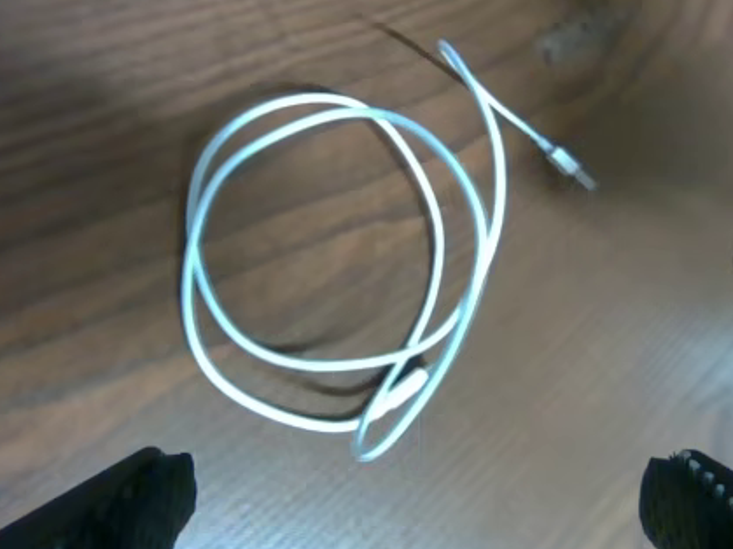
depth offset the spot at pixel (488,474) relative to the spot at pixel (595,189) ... -56 millimetres
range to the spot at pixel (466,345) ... 239 millimetres
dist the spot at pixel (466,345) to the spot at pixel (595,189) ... 119 millimetres
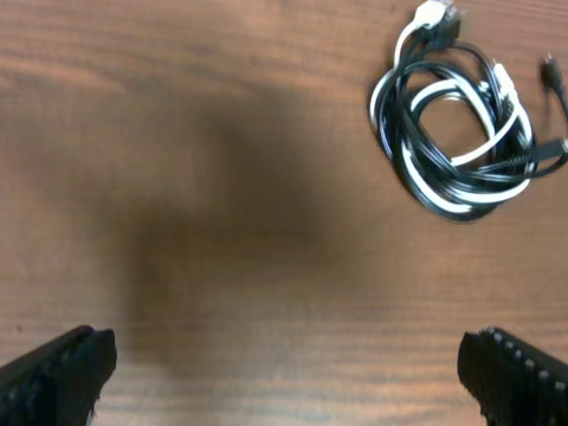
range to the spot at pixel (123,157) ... 212 millimetres
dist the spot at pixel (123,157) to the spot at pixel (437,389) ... 212 millimetres
